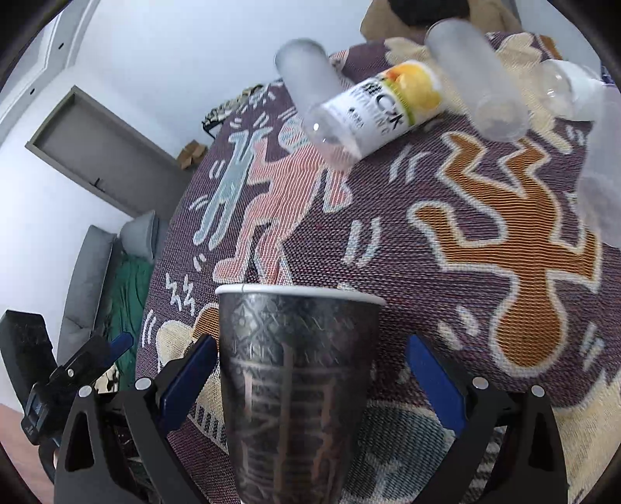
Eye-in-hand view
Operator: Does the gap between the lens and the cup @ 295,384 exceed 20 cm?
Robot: no
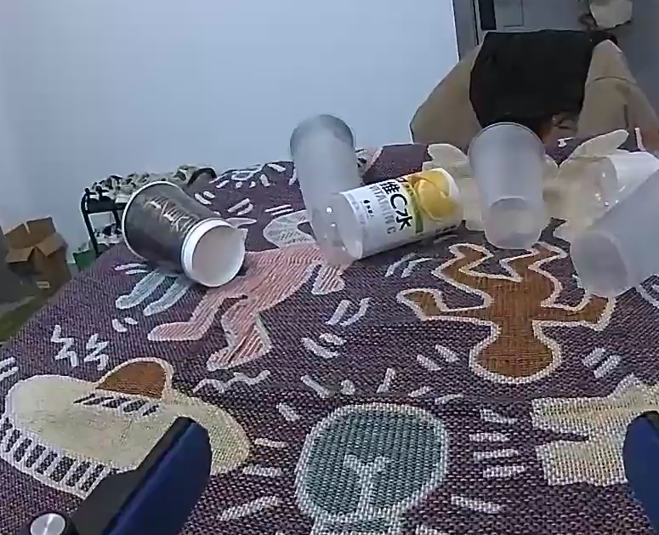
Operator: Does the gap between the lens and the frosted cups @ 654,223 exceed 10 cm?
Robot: yes
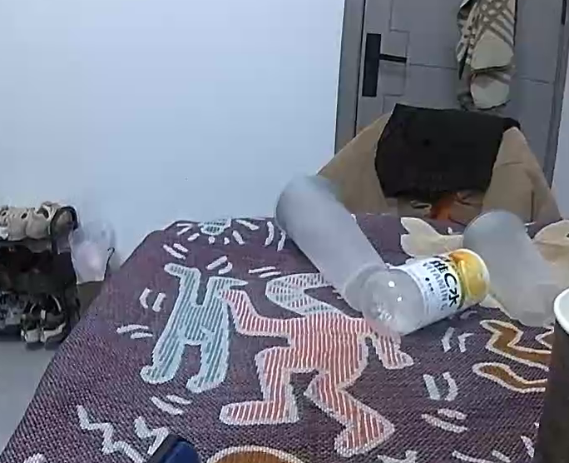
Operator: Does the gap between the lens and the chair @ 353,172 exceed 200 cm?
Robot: no
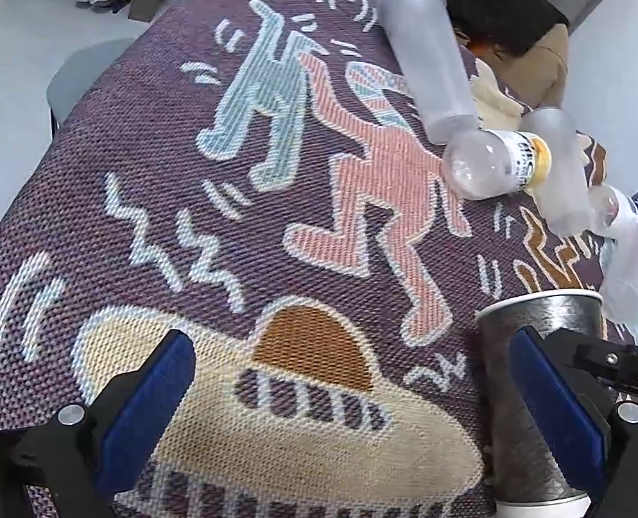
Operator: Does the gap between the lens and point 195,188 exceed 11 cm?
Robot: yes
